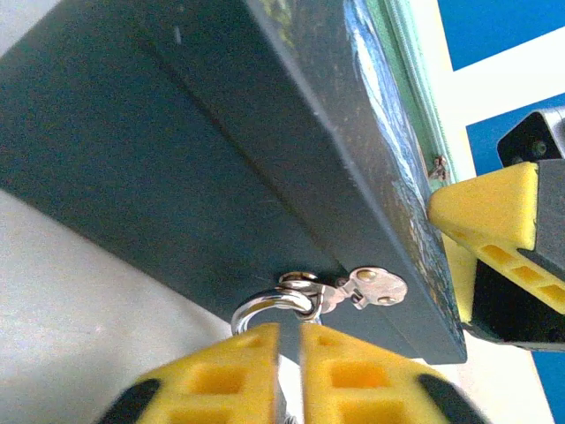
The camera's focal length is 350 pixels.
Question: With a tolerance of 1 centimeter, is the gripper pointed at the small metal hasp at (375, 287)?
Answer: No

